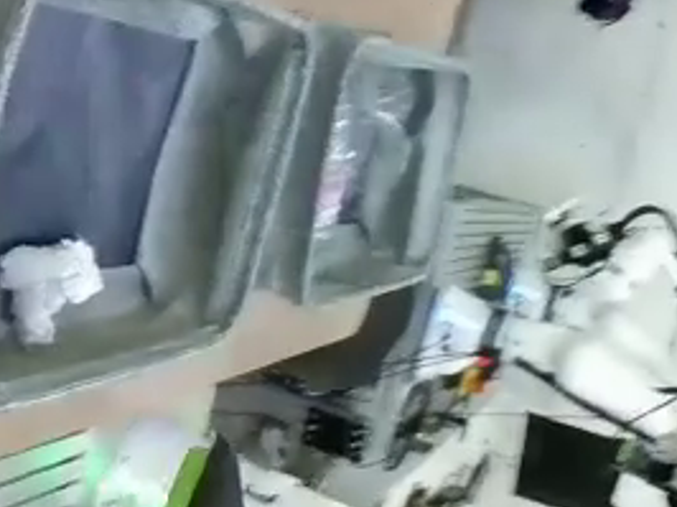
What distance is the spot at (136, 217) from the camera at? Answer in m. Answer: Somewhere near 0.606 m.
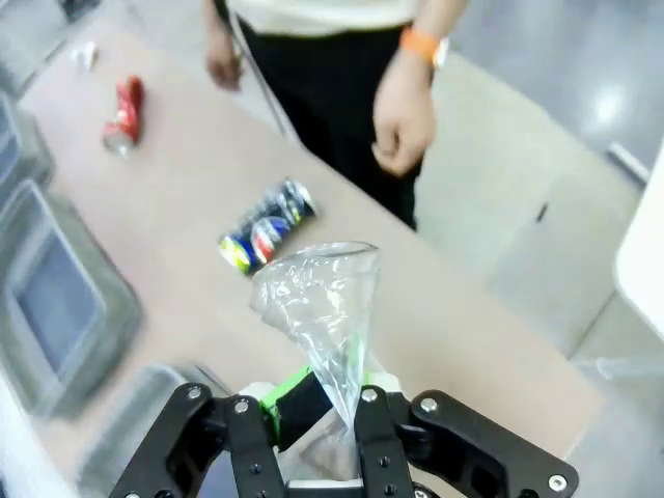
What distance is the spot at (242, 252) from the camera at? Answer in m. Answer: Somewhere near 0.390 m.
